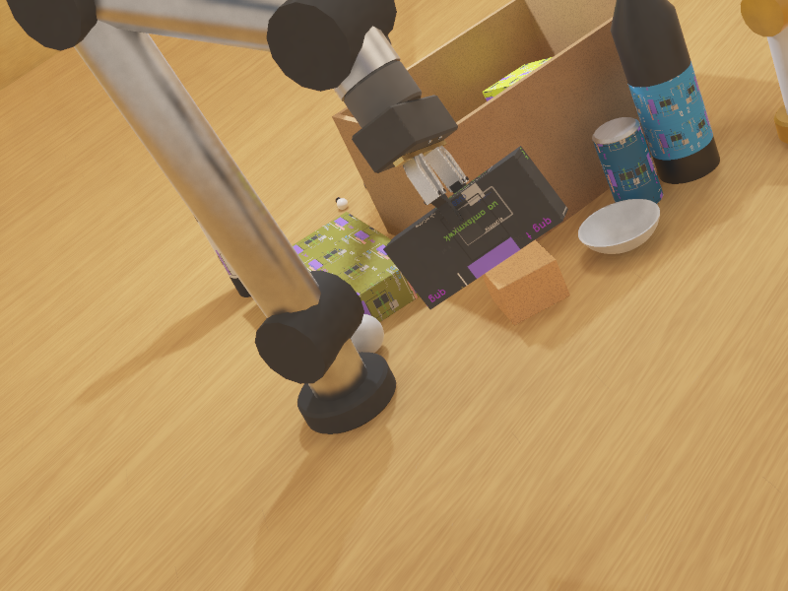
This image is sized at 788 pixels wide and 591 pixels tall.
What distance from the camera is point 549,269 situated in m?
1.388

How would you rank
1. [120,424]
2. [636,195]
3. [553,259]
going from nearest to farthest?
[553,259] < [636,195] < [120,424]

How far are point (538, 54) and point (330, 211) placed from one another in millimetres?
456

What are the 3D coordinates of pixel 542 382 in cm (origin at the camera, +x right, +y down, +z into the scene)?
(17.5, 10.3, 128.4)

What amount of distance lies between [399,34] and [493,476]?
1723mm

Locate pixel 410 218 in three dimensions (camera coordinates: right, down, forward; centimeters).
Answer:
(2.5, -11.8, 166.7)

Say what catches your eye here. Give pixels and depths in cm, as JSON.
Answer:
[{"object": "can", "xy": [626, 161], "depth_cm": 146.5}]

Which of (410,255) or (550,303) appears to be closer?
(410,255)

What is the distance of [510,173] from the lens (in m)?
1.082

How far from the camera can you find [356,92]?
1107 millimetres

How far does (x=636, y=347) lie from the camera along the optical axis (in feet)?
4.153

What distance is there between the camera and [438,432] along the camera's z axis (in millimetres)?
1286

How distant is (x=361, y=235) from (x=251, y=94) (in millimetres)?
1221

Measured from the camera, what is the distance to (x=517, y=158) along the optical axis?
1.079m

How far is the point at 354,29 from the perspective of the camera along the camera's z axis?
3.553 feet

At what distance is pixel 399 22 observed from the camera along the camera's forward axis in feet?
9.112

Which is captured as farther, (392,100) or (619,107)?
(619,107)

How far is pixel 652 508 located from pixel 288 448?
0.513 m
